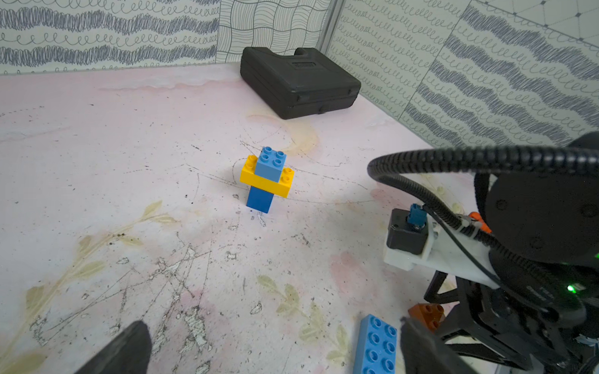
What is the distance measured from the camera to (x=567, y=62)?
535 millimetres

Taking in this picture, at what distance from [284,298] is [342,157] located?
0.296 metres

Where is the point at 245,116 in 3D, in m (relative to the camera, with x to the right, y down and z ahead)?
(-0.109, -0.130, 0.497)

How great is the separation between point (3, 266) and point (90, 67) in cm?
40.8

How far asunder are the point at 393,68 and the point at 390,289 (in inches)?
24.53

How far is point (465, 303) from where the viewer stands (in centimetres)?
23.5

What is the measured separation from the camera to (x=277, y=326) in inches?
10.18

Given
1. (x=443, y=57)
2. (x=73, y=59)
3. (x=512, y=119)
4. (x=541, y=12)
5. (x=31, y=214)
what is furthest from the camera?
(x=443, y=57)

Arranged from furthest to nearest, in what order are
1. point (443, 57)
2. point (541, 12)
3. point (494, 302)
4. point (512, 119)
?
1. point (443, 57)
2. point (512, 119)
3. point (541, 12)
4. point (494, 302)

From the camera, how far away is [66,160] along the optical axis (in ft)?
0.984

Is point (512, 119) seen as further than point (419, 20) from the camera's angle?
No

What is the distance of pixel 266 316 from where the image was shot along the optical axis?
0.262m

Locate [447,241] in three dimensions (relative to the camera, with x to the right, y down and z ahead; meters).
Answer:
(0.125, 0.044, 0.234)

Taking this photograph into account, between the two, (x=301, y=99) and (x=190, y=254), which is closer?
(x=190, y=254)

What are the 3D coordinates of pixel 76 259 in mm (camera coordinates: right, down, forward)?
(-222, 68, 232)

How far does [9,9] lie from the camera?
1.149 ft

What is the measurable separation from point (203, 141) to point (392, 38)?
60.6cm

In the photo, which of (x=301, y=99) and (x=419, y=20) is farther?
(x=419, y=20)

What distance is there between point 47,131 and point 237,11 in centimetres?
47.1

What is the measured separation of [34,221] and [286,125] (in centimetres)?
40.3

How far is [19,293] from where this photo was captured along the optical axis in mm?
200

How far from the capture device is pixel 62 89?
0.383 meters

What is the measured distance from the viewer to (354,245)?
1.201 ft
